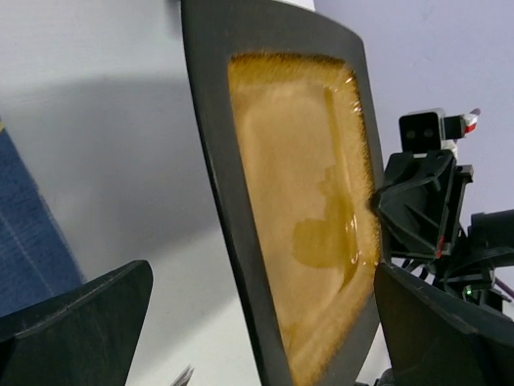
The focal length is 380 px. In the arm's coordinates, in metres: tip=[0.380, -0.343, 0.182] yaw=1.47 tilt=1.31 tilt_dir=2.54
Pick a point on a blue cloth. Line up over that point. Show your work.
Blue cloth: at (21, 263)
Spot straight below the gripper: (262, 269)
Offset right in the picture ≈ -0.012 m
Offset up in the picture ≈ 0.004 m
Picture right, in the arm's axes = (cos(yaw), sin(yaw)) = (cos(1.47), sin(1.47)) = (0.101, 0.995)
Picture up, in the arm's axes = (-sin(yaw), cos(yaw)) = (-0.995, 0.101)
Move = offset right × picture right + offset up × picture up = -0.012 × (0.101, 0.995) + 0.004 × (-0.995, 0.101) = (-0.005, -0.012) m
Target = tip + move = (0.380, -0.343) + (-0.005, -0.012) = (0.375, -0.355) m
Length of the move = √((-0.005)² + (-0.012)²) = 0.013 m
Lined up before moving (within 0.02 m)? 0.013 < 0.02, so yes
